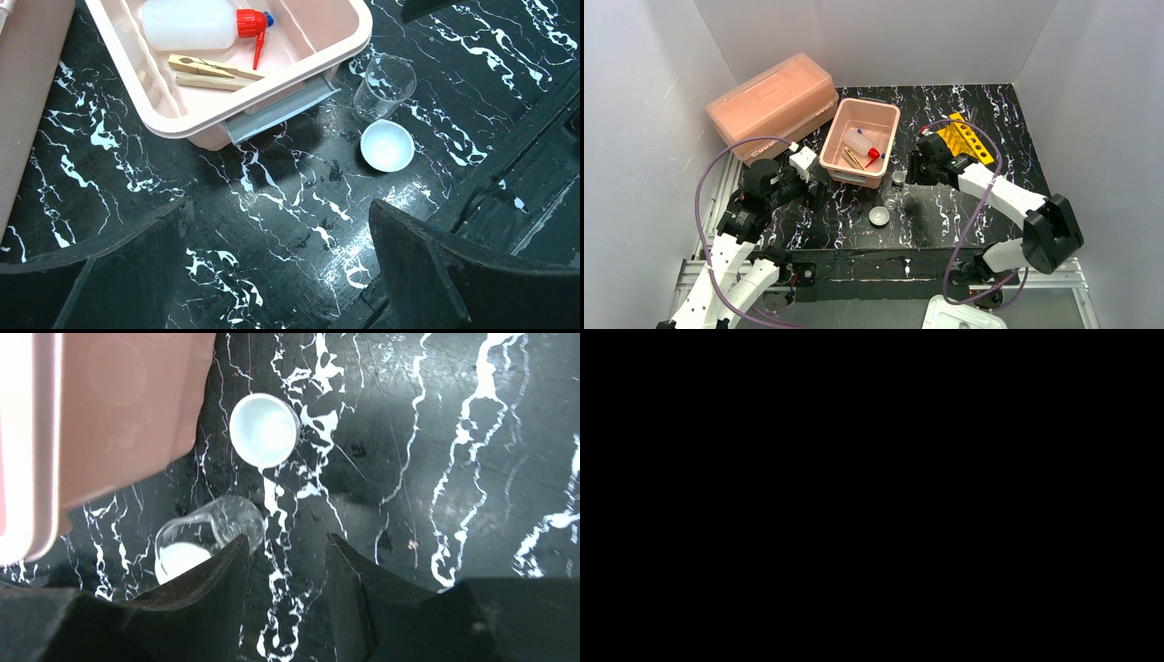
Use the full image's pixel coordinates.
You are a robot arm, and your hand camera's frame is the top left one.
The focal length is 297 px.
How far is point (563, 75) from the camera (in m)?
0.412
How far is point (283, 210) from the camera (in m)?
0.359
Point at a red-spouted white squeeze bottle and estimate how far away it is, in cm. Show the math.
Position in the image: (185, 24)
Edge pixels: (141, 15), (264, 39)
Size in pixels = sqrt((264 - 141)**2 + (39 - 15)**2) = 125 px
Actual size ~ 15.1 cm
Depth = focal length * actual size / size in pixels = 297 * 15.1 / 125 = 35.9 cm
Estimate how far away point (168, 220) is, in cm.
11.7
